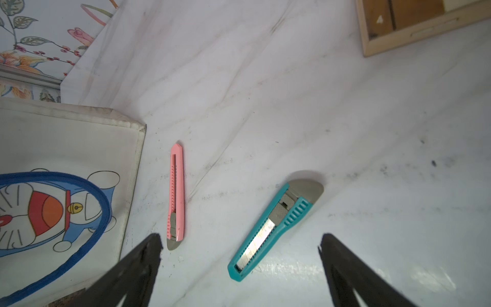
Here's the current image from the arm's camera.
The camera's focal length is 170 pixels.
I need to move sideways to line up with the blue handle at x=302, y=206, and the move is 0.063m to the right.
The gripper's remaining advance to be level with the blue handle at x=302, y=206 is 0.070m.
